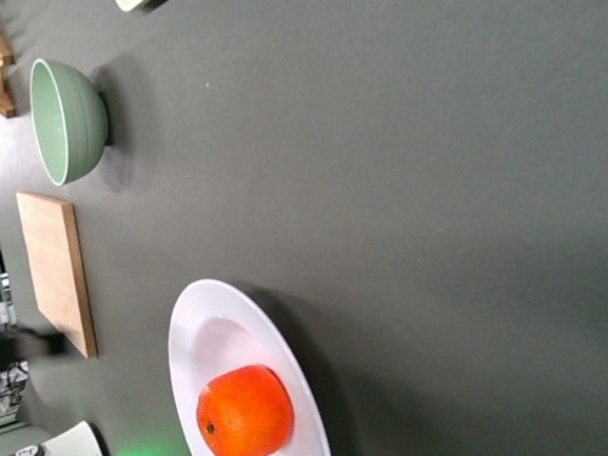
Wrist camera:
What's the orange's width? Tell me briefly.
roughly 2.6 inches
